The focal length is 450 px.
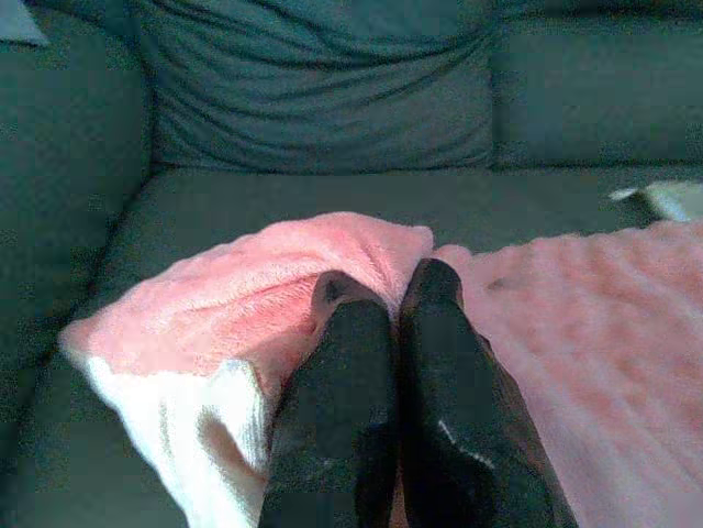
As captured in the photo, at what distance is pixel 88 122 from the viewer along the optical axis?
41.6 centimetres

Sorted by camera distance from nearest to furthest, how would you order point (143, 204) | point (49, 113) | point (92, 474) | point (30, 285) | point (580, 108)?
point (92, 474)
point (30, 285)
point (49, 113)
point (143, 204)
point (580, 108)

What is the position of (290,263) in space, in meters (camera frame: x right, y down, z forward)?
(-0.017, 0.000, 0.116)

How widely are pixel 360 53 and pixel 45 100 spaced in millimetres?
356

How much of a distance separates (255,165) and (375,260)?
0.513 meters

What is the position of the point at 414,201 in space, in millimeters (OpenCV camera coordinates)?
(72, -77, 551)

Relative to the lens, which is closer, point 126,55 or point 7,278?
point 7,278

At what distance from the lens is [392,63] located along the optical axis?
1.934 feet

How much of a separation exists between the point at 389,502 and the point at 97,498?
0.224 meters

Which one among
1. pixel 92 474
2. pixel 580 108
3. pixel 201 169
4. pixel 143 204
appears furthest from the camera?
pixel 580 108

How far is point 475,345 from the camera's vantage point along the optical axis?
66 millimetres

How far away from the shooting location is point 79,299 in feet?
1.076

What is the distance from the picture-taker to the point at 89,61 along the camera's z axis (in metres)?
0.479

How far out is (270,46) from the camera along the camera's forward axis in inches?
21.04

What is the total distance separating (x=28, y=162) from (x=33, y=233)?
0.205 ft

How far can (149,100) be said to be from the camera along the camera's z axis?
56.0cm

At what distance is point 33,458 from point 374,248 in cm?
24.3

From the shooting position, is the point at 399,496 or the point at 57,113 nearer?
the point at 399,496

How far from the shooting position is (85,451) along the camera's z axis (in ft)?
0.773

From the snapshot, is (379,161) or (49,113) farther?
(379,161)

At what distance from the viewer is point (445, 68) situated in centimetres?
63.0

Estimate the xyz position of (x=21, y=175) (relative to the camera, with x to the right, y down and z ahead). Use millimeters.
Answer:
(-235, -62, 308)

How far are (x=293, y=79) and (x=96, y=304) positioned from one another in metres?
0.359
